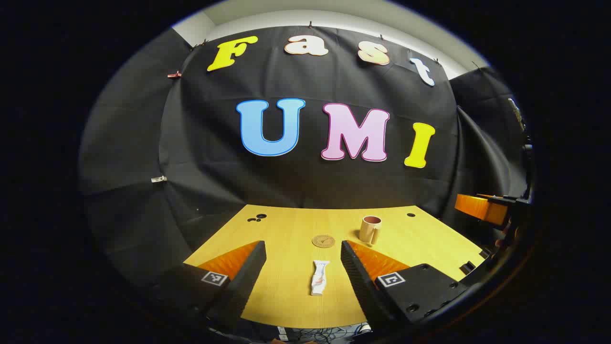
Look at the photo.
Input: Do you think the white toothpaste tube at pixel (319,277) or the spot at (303,194) is closer to the camera?
Output: the white toothpaste tube at pixel (319,277)
Input: the beige cup at pixel (370,229) or the spot at (269,93) nearer to camera
Output: the beige cup at pixel (370,229)
Input: Is the wooden desktop at pixel (286,229) more remote from the camera than the spot at (390,183)?
Output: no
Input: The round brown coaster at pixel (324,241) is less than 800 millimetres from camera, true?
Output: yes
Input: How far does the camera sit from the spot at (265,176)?
Output: roughly 775 millimetres
Input: What's the z-distance of the spot at (263,159) from the camera?
Output: roughly 743 millimetres
